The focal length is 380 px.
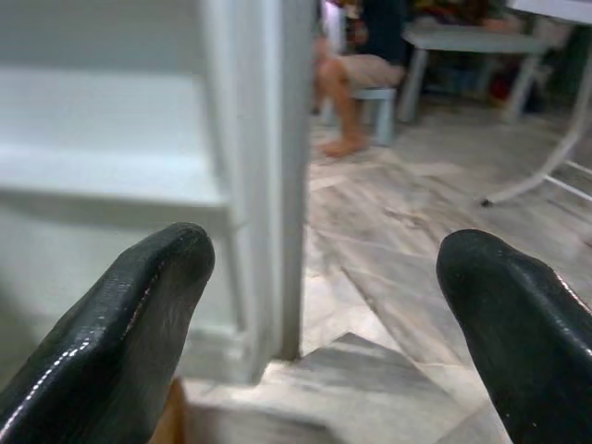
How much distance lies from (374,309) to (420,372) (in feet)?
0.68

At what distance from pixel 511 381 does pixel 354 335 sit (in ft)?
3.17

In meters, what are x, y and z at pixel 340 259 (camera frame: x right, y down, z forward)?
(0.139, 0.128, 1.219)

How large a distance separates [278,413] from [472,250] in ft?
2.85

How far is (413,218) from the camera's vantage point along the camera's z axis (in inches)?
55.70

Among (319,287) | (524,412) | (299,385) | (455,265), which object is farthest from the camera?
(319,287)

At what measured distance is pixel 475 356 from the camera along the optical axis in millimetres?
87

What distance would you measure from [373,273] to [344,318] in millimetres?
206

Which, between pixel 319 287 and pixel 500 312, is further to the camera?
pixel 319 287

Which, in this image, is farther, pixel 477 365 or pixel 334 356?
pixel 334 356

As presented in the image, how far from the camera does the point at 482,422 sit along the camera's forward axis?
2.750ft

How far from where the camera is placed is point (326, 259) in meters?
1.22

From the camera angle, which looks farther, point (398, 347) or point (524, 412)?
point (398, 347)

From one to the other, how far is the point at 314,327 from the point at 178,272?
0.97 m

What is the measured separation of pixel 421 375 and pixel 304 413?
30.1 centimetres

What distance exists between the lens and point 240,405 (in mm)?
851

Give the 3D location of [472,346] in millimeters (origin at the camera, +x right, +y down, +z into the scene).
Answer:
(41, 30, 89)

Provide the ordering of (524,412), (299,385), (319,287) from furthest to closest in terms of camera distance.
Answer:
(319,287) → (299,385) → (524,412)

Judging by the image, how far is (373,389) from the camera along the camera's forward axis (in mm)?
883

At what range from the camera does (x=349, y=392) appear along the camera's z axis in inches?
34.48

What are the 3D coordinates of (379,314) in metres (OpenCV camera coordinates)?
(0.229, 0.264, 1.052)

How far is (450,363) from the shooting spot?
3.090 feet

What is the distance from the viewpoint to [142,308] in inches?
2.53
